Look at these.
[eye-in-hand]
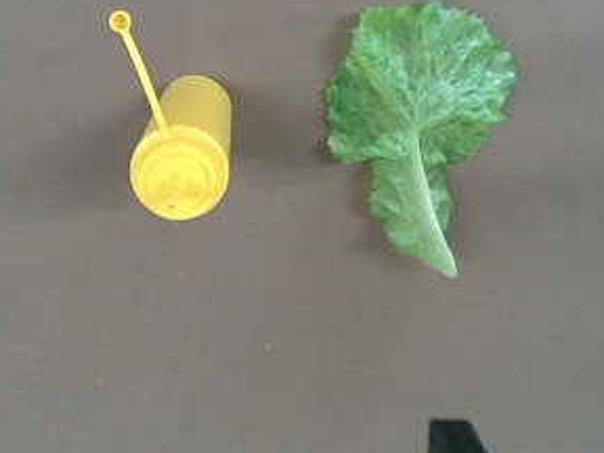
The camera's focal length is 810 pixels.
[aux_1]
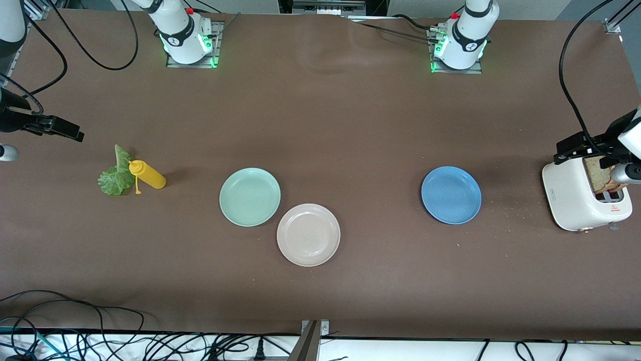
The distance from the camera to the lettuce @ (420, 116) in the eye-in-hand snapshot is 506 millimetres.
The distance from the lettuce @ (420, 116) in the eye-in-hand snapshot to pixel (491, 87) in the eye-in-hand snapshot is 51 millimetres.
